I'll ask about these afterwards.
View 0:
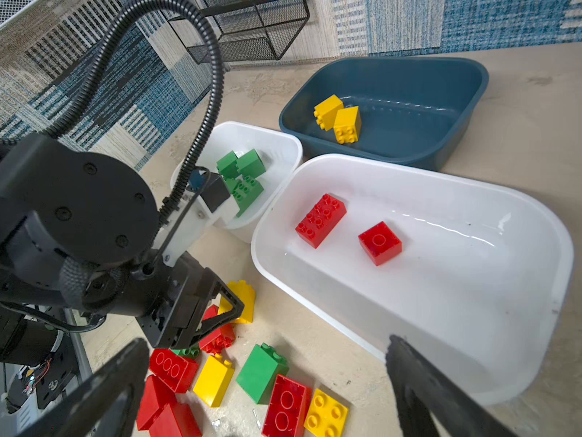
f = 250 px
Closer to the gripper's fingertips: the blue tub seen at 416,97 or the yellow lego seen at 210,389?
the yellow lego
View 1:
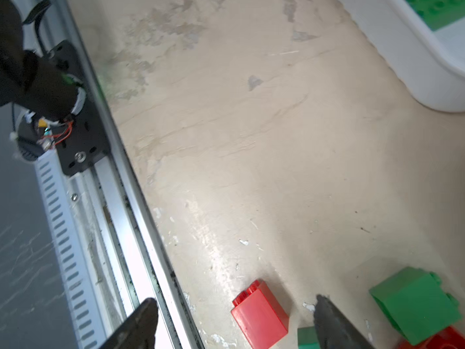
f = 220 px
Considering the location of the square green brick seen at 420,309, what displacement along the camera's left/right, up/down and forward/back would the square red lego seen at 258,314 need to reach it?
11.4 centimeters to the right, then 1.7 centimeters up, then 2.6 centimeters back
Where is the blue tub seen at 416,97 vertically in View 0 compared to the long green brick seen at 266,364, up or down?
up
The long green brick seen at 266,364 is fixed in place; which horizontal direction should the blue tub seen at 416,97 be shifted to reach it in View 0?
left
